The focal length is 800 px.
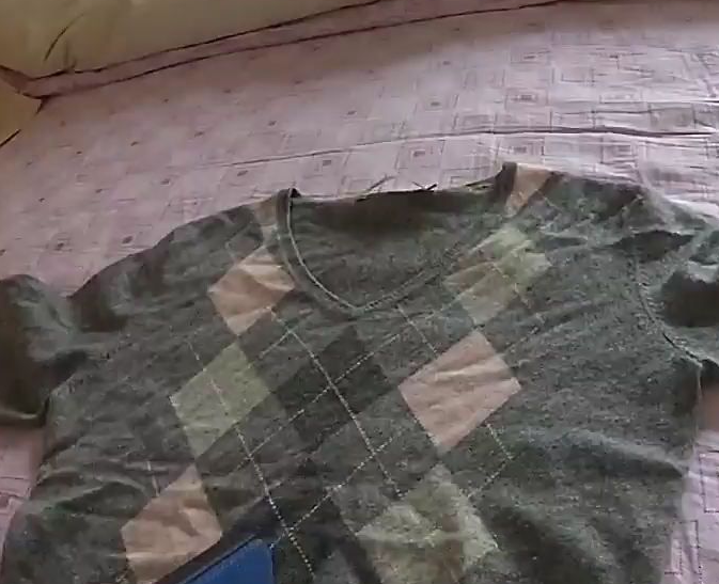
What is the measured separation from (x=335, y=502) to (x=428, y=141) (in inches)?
14.04

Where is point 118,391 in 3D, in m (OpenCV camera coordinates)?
(-0.169, 0.065, 0.534)

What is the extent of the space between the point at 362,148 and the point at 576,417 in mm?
355

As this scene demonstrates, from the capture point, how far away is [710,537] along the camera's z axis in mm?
342

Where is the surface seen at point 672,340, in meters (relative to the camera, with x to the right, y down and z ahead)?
(0.178, 0.026, 0.431)

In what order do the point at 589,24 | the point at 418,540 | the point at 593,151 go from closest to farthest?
the point at 418,540 < the point at 593,151 < the point at 589,24

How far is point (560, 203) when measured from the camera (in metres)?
0.55

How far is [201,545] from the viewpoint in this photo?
421 millimetres

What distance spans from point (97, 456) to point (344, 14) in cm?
61.7

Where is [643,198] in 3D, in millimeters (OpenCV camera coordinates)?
(193, -67, 523)

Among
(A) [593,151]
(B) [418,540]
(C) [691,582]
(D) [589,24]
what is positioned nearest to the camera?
(C) [691,582]

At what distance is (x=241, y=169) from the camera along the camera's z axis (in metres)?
0.72

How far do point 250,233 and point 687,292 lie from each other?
1.104 feet

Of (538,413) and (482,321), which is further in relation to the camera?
(482,321)

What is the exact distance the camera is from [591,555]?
1.140ft

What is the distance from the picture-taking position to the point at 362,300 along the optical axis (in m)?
0.54

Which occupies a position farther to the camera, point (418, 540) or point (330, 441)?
point (330, 441)

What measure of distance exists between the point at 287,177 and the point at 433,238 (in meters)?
0.18

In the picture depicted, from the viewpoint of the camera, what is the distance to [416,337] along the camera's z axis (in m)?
0.49

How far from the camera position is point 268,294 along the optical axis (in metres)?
0.57

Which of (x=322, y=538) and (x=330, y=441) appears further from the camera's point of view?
(x=330, y=441)

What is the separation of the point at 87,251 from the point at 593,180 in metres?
0.44

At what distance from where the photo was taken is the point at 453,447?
0.42 metres
